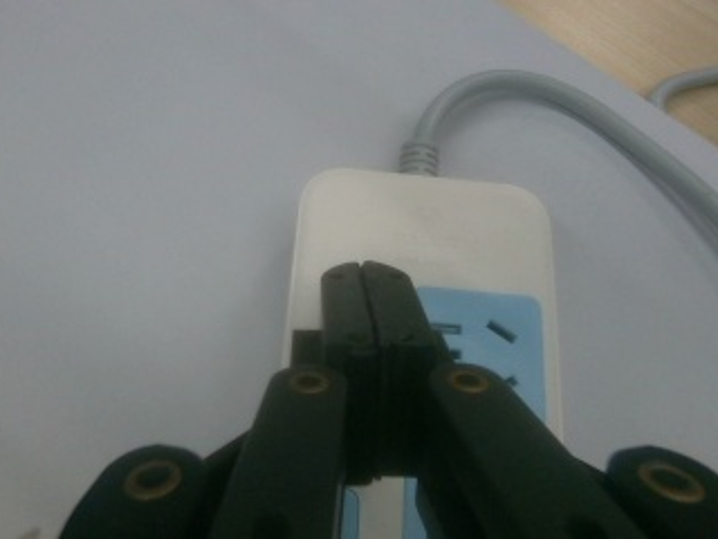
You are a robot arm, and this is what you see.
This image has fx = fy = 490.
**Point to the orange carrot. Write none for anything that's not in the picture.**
none

